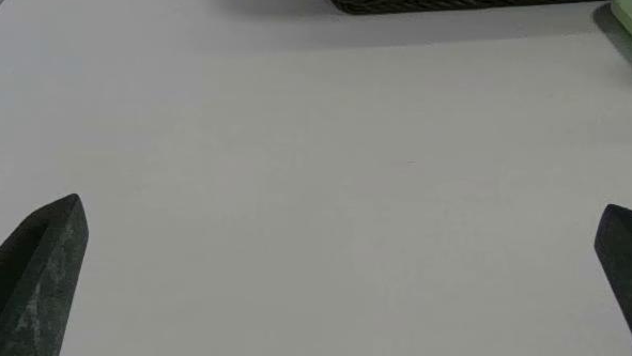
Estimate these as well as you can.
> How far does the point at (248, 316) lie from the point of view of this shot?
Its depth is about 25.3 cm.
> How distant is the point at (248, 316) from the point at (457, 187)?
approx 11.6 cm
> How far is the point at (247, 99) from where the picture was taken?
That's 38.6 cm.
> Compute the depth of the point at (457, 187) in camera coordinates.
Close to 31.3 cm.
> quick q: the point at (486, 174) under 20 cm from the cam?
No.
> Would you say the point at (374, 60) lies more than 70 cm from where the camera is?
No.
